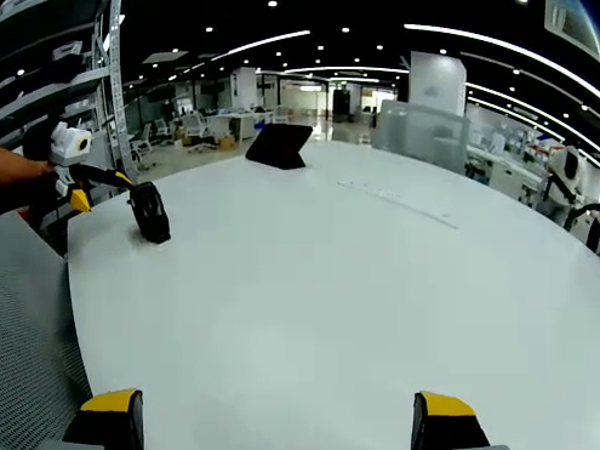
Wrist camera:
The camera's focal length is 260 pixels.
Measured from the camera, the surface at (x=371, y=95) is 548 centimetres away.
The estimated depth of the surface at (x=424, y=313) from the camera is 24 centimetres.
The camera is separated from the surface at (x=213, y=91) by 557 centimetres.
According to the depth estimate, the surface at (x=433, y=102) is 429 centimetres from the camera.
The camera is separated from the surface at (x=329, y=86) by 565 centimetres.
